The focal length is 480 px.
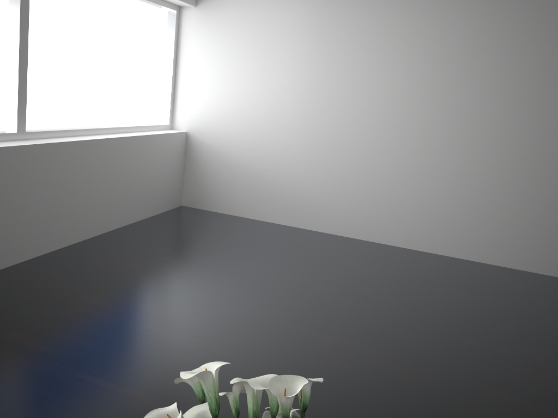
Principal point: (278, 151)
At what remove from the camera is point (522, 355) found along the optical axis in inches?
112

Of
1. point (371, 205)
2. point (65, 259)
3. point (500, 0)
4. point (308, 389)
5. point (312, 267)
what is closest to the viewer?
point (308, 389)

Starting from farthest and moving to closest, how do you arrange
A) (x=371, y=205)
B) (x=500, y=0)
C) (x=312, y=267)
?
(x=371, y=205)
(x=500, y=0)
(x=312, y=267)

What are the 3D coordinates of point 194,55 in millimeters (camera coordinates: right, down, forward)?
(-943, -1079, 5374)

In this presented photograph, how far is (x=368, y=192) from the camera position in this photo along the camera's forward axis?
483cm

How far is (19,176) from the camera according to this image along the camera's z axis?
3408 millimetres

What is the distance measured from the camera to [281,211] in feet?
17.0

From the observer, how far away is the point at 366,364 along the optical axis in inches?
102

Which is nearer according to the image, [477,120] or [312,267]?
[312,267]

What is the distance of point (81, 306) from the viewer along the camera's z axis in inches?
115

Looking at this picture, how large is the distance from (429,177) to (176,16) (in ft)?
10.6

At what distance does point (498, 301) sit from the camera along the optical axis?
3625mm

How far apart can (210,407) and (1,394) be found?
61.2 inches

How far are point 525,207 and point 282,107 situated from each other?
2.51 m

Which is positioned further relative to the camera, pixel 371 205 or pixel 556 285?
pixel 371 205

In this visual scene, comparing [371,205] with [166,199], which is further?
[166,199]

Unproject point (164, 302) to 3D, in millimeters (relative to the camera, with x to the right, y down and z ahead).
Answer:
(-737, 975, 3085)

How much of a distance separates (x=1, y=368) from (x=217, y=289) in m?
1.41

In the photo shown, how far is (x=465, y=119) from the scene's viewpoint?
14.6 feet

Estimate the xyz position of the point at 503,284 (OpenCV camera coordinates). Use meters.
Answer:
(1.86, 1.11, 3.98)

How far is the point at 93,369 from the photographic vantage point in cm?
232

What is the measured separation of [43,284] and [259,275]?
4.92 ft

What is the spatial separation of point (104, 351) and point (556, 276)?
385 cm
